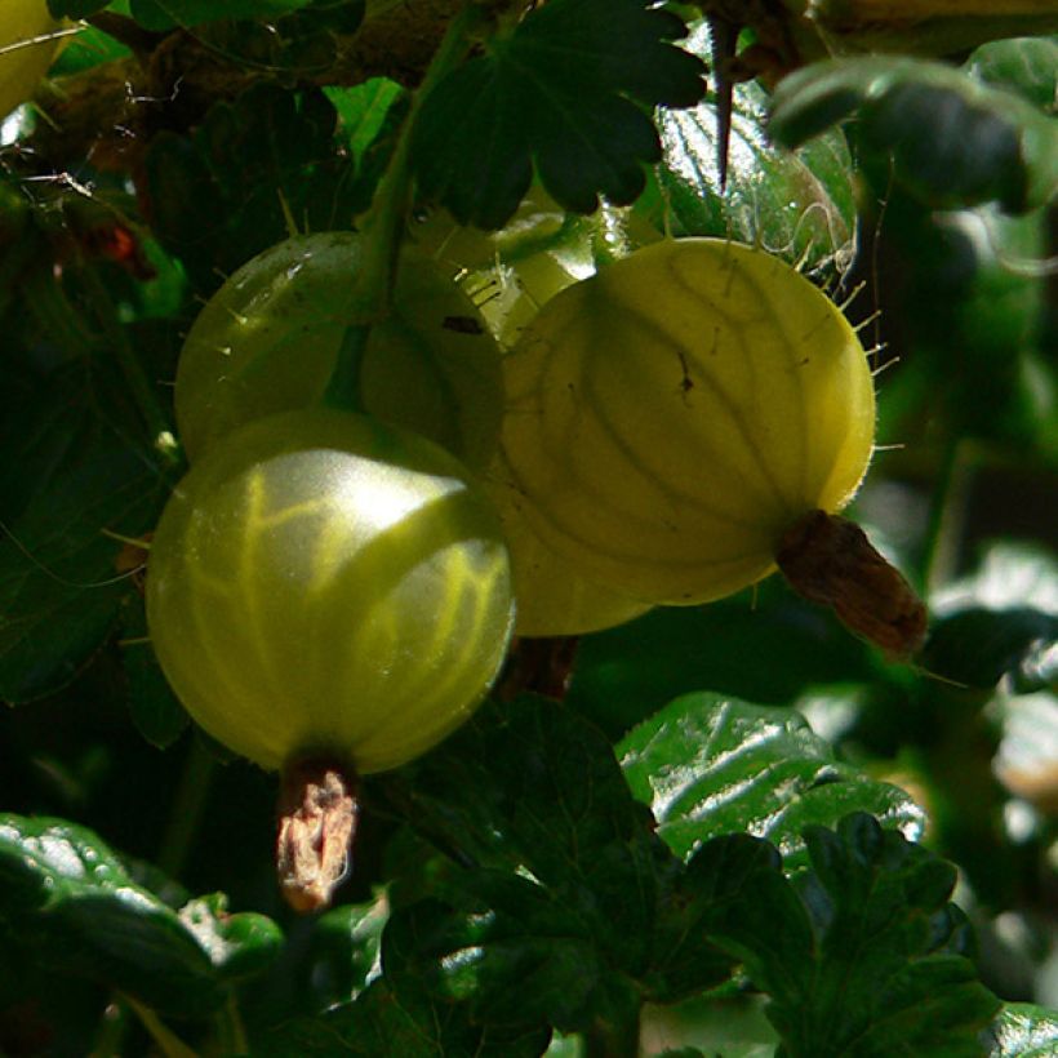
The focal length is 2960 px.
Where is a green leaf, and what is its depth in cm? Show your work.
Pixel: (538, 871)
Endpoints: (481, 716), (592, 1021)
Size in the image = √((592 − 481)² + (1021 − 716)²) = 325 px
Real size ≈ 1.5 cm
Distance = focal length × real size ÷ size in the image = 2960 × 1.5 ÷ 325 = 13.7 cm
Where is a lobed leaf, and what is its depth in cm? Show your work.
Pixel: (748, 777)
Endpoints: (617, 751), (924, 816)
Size in the image = √((924 − 617)² + (816 − 751)²) = 314 px
Real size ≈ 1.7 cm
Distance = focal length × real size ÷ size in the image = 2960 × 1.7 ÷ 314 = 16.0 cm
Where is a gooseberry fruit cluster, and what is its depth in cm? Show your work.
Pixel: (550, 502)
Endpoints: (152, 626), (854, 337)
Size in the image = √((854 − 152)² + (626 − 337)²) = 759 px
Real size ≈ 3.4 cm
Distance = focal length × real size ÷ size in the image = 2960 × 3.4 ÷ 759 = 13.3 cm
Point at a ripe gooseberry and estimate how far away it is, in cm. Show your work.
Pixel: (687, 417)
Endpoints: (527, 518), (841, 316)
Size in the image = √((841 − 527)² + (518 − 316)²) = 373 px
Real size ≈ 1.7 cm
Distance = focal length × real size ÷ size in the image = 2960 × 1.7 ÷ 373 = 13.5 cm
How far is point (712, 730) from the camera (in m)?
0.164
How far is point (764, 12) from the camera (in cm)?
13.6
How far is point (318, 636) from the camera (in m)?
0.122
